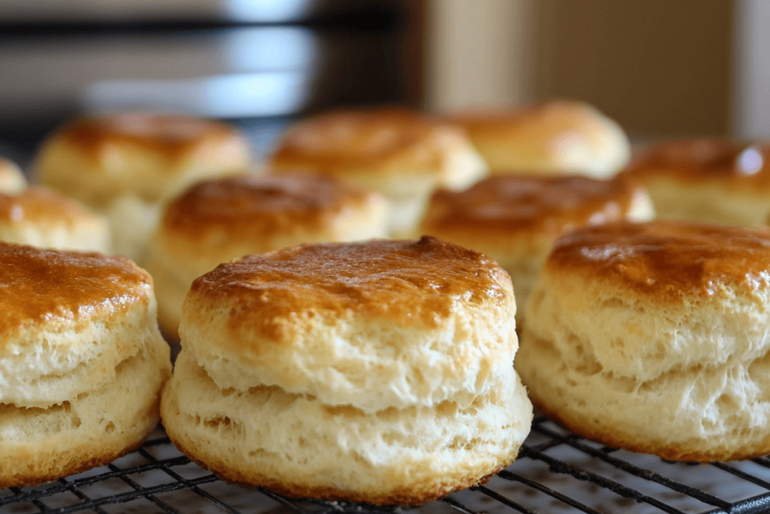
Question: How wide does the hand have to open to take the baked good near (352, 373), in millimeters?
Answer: 63 mm

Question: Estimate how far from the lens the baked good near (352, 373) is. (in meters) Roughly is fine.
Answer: 0.25 m

